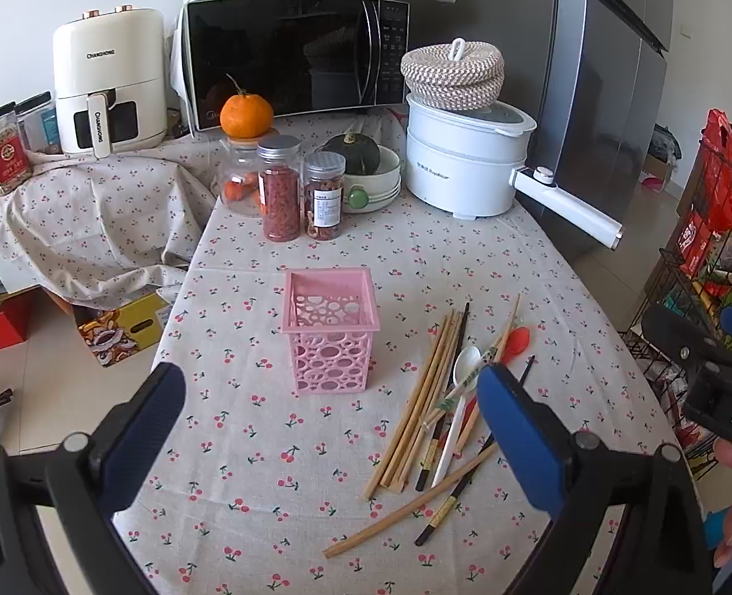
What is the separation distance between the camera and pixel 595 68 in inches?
19.67

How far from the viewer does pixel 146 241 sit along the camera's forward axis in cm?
59.8

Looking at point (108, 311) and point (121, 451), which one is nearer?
point (121, 451)

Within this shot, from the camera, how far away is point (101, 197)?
485 millimetres

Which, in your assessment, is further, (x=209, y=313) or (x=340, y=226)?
(x=340, y=226)

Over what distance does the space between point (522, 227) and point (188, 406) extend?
58.8 centimetres

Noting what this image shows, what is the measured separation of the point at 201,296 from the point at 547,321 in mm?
450

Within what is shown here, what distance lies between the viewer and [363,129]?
740mm

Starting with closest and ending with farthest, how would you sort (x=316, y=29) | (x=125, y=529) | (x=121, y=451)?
(x=121, y=451) → (x=125, y=529) → (x=316, y=29)

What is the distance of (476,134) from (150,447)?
1.755 ft

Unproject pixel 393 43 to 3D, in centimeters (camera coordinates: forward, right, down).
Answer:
(58.7, 6.9, -51.2)

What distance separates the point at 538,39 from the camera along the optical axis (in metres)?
0.508

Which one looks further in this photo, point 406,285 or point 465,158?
point 465,158

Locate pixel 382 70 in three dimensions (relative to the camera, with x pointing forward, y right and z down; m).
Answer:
(0.621, 0.045, -0.462)

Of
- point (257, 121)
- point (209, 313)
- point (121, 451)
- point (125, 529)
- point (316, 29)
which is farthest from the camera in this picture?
point (316, 29)

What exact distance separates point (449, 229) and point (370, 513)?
0.445 m

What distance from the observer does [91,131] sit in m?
0.407

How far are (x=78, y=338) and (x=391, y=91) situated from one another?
37.97 inches

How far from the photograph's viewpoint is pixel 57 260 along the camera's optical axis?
0.490m

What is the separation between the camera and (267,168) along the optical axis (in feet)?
1.400

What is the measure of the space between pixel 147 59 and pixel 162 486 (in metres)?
0.665

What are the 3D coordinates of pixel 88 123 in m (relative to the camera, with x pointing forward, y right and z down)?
(0.432, -0.494, -0.305)

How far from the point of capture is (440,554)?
22.7cm
